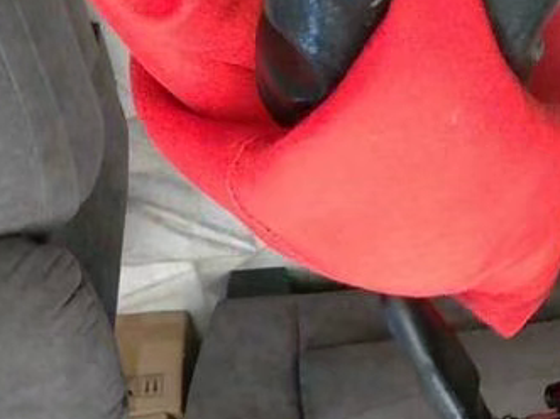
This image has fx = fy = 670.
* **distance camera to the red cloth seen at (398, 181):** 71 millimetres.
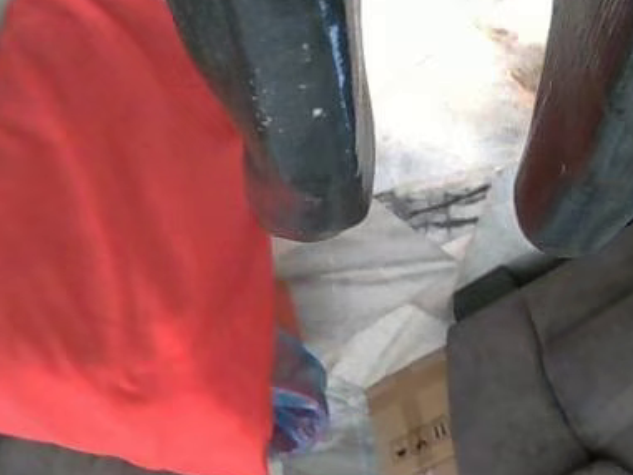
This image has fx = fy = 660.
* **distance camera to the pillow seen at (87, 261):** 554 millimetres.
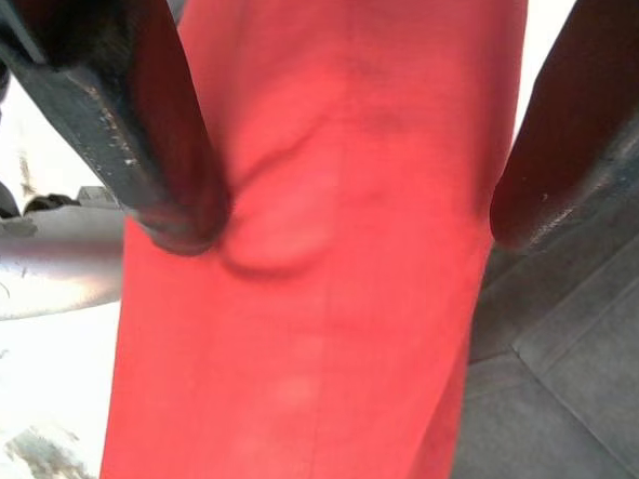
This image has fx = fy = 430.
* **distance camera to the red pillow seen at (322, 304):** 89 millimetres.
